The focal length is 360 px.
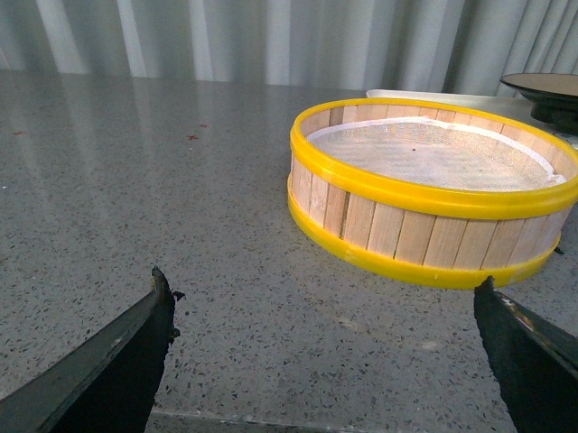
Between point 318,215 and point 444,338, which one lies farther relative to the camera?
point 318,215

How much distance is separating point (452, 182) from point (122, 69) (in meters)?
0.730

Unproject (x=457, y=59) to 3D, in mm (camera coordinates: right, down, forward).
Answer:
(338, -326, 715)

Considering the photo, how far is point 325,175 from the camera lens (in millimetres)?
233

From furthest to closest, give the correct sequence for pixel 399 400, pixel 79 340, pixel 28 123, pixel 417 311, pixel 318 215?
pixel 28 123 → pixel 318 215 → pixel 417 311 → pixel 79 340 → pixel 399 400

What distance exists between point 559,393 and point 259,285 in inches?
6.66

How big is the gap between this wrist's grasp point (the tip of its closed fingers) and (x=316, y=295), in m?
0.120

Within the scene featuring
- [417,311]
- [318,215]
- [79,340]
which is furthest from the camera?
[318,215]

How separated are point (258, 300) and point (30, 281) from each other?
0.462ft

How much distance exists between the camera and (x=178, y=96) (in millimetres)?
636

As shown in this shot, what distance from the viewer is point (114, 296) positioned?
0.211 m

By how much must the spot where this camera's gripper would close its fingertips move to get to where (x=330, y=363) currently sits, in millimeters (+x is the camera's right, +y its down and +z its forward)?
(12, 49, 76)

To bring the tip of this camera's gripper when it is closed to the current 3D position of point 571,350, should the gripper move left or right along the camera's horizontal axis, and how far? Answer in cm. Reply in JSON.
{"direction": "right", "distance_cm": 4.8}

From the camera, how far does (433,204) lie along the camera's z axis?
201 millimetres

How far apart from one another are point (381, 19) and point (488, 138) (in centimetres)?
42.5

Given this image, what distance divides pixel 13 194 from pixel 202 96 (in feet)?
1.332

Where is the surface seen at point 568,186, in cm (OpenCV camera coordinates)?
(16.9, -2.2, 21.6)

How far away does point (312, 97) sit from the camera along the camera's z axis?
674 millimetres

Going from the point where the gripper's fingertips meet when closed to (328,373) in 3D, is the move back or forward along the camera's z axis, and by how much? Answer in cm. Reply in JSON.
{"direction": "forward", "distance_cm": 7.1}

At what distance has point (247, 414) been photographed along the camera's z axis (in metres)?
0.155

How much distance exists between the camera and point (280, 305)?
21.0 cm

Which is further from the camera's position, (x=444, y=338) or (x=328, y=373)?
(x=444, y=338)

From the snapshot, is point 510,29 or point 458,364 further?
point 510,29

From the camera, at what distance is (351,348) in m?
0.186

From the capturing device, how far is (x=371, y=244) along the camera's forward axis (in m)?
0.231

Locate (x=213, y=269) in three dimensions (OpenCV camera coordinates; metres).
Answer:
(-0.049, 0.031, 0.236)

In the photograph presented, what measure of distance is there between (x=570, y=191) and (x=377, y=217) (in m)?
0.116
